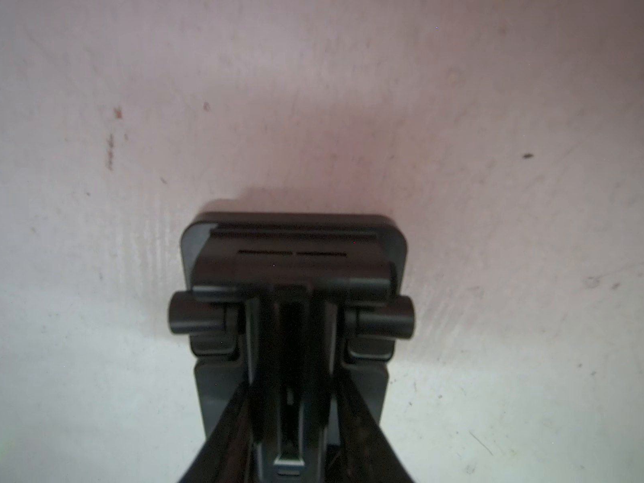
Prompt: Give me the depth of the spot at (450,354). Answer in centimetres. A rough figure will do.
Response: 12 cm.

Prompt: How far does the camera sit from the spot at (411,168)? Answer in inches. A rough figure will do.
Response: 3 in.

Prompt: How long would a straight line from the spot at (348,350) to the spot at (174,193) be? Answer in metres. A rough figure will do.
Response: 0.07 m.

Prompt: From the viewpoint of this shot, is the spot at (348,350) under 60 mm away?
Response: No.

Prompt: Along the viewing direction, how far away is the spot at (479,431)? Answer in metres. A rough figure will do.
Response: 0.13 m.

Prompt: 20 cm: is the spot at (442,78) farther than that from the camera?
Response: No.

